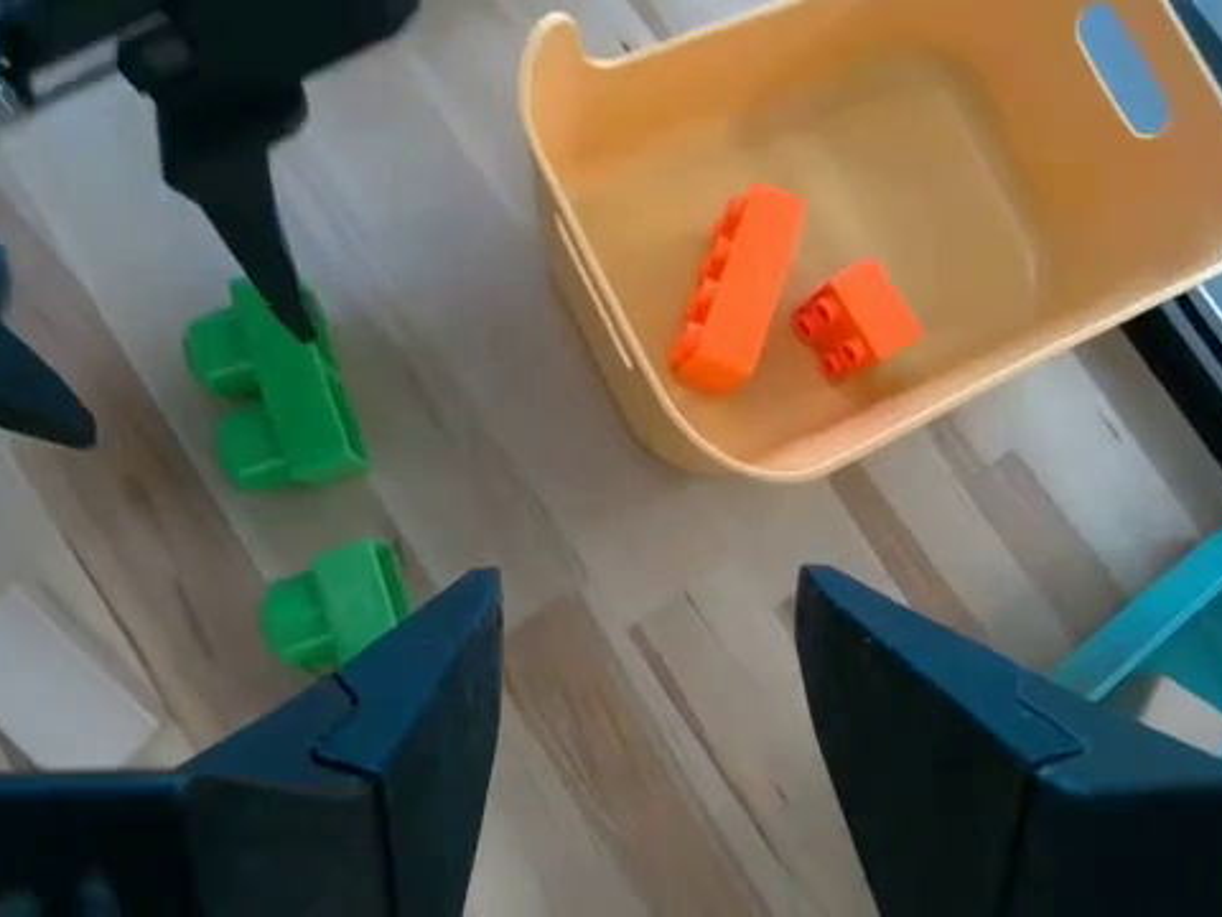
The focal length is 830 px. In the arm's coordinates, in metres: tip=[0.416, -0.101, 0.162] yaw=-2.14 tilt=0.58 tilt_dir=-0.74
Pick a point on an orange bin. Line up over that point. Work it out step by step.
Orange bin: pixel (917, 110)
Where the gripper would land: (554, 624)
Offset right in the image ≈ 0.144 m
Offset up in the image ≈ 0.200 m
Image right, in the arm's axes = (cos(yaw), sin(yaw)) = (cos(-2.14), sin(-2.14)) = (-0.539, -0.842)
Image up, in the arm's axes = (-sin(yaw), cos(yaw)) = (0.842, -0.539)
Move = offset right × image right + offset up × image up = 0.144 × (-0.539, -0.842) + 0.200 × (0.842, -0.539) = (0.091, -0.229) m
Goal = tip + move = (0.416, -0.101) + (0.091, -0.229) = (0.507, -0.330) m
Distance to move = √(0.091² + (-0.229)²) = 0.246 m
Already lined up (within 0.02 m)? 0.246 ≥ 0.02, so no
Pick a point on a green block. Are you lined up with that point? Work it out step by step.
Green block: pixel (291, 436)
Where the gripper would land: (554, 624)
Offset right in the image ≈ -0.080 m
Offset up in the image ≈ 0.053 m
Image right, in the arm's axes = (cos(yaw), sin(yaw)) = (cos(-2.14), sin(-2.14)) = (-0.539, -0.842)
Image up, in the arm's axes = (-sin(yaw), cos(yaw)) = (0.842, -0.539)
Move = offset right × image right + offset up × image up = -0.080 × (-0.539, -0.842) + 0.053 × (0.842, -0.539) = (0.088, 0.039) m
Goal = tip + move = (0.416, -0.101) + (0.088, 0.039) = (0.504, -0.062) m
Distance to move = √(0.088² + 0.039²) = 0.096 m
Lined up (within 0.02 m)? 0.096 ≥ 0.02, so no
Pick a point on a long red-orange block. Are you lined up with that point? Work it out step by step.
Long red-orange block: pixel (754, 233)
Where the gripper would land: (554, 624)
Offset right in the image ≈ 0.064 m
Offset up in the image ≈ 0.128 m
Image right, in the arm's axes = (cos(yaw), sin(yaw)) = (cos(-2.14), sin(-2.14)) = (-0.539, -0.842)
Image up, in the arm's axes = (-sin(yaw), cos(yaw)) = (0.842, -0.539)
Move = offset right × image right + offset up × image up = 0.064 × (-0.539, -0.842) + 0.128 × (0.842, -0.539) = (0.073, -0.123) m
Goal = tip + move = (0.416, -0.101) + (0.073, -0.123) = (0.489, -0.224) m
Distance to move = √(0.073² + (-0.123)²) = 0.143 m
Lined up (within 0.02 m)? 0.143 ≥ 0.02, so no
